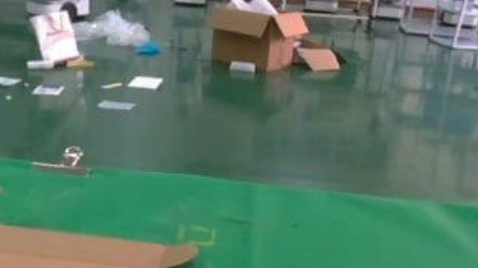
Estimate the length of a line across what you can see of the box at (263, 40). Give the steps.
Real size: about 56.3 cm
Endpoints: (213, 35), (294, 44)
Size in pixels = sqrt((294 - 213)^2 + (44 - 35)^2) = 81 px
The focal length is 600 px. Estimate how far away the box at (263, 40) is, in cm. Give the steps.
Depth = focal length * real size / size in pixels = 600 * 56.3 / 81 = 417.0 cm
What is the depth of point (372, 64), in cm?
440.9
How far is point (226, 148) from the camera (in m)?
2.847
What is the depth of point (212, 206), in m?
0.701
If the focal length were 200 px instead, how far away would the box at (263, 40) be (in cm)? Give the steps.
Depth = focal length * real size / size in pixels = 200 * 56.3 / 81 = 139.0 cm
